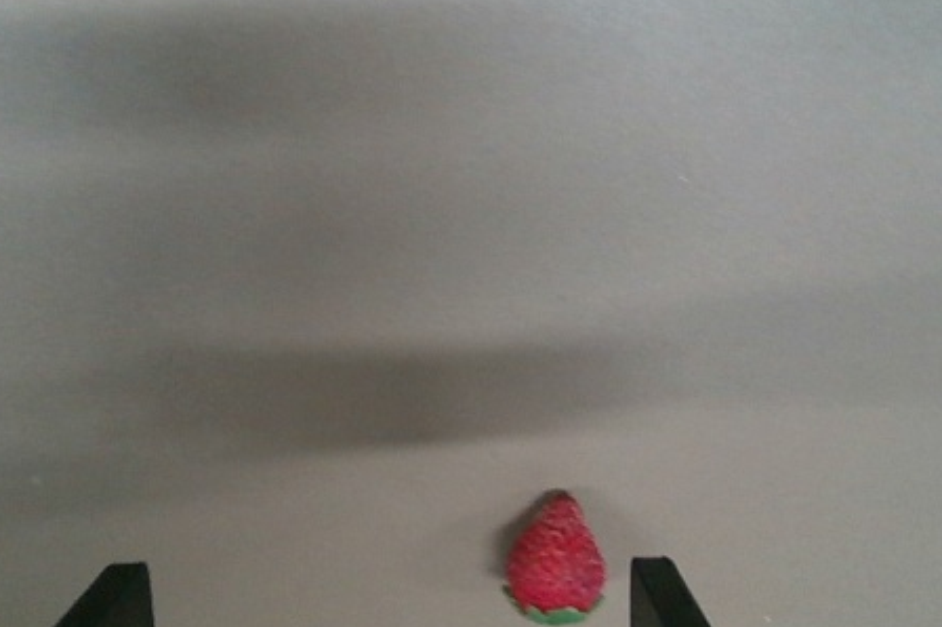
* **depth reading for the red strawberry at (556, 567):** 24.2 cm.
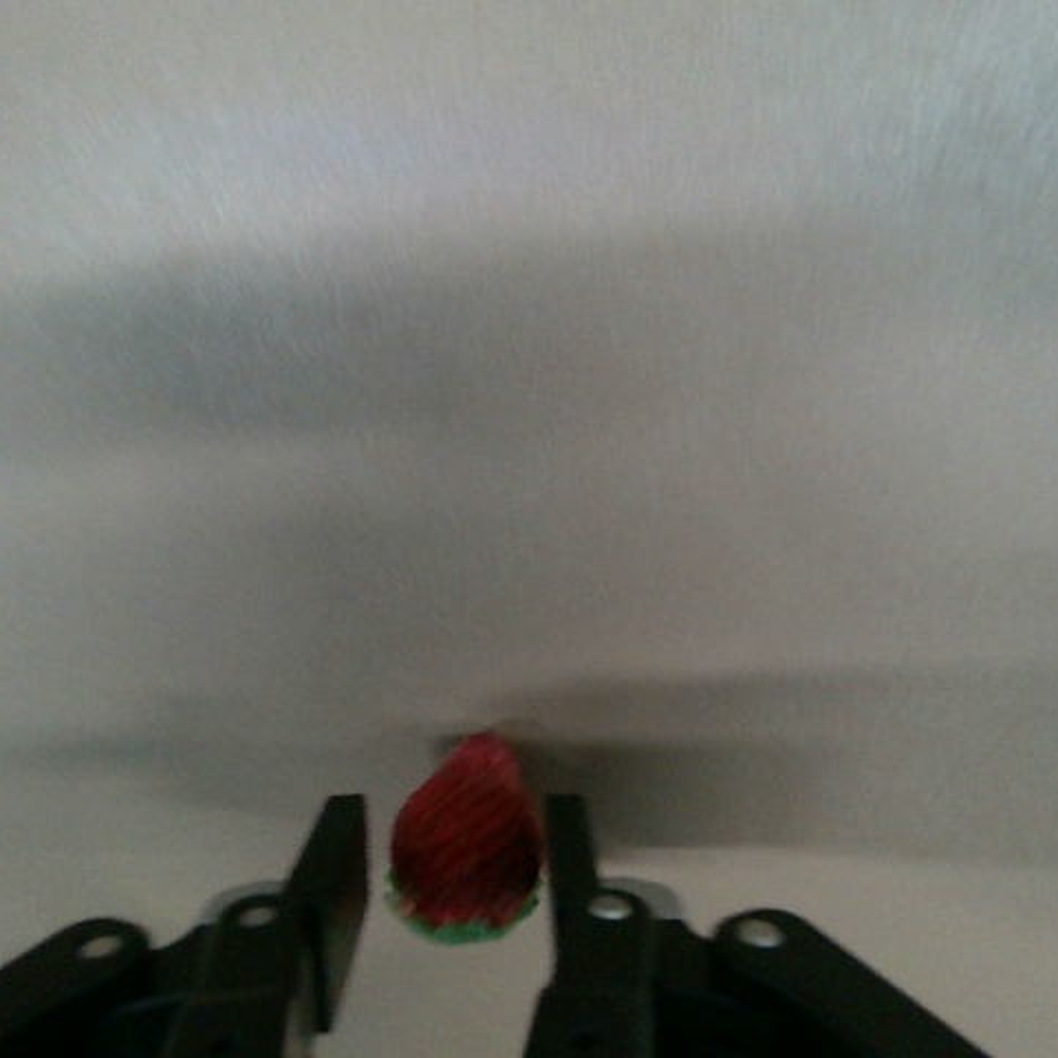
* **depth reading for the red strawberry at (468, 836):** 13.9 cm.
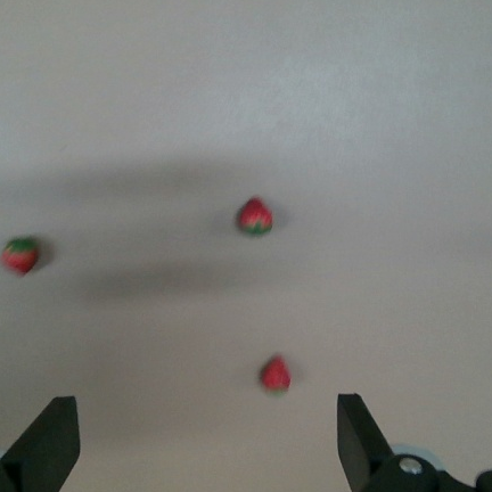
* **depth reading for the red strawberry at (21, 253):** 41.5 cm.
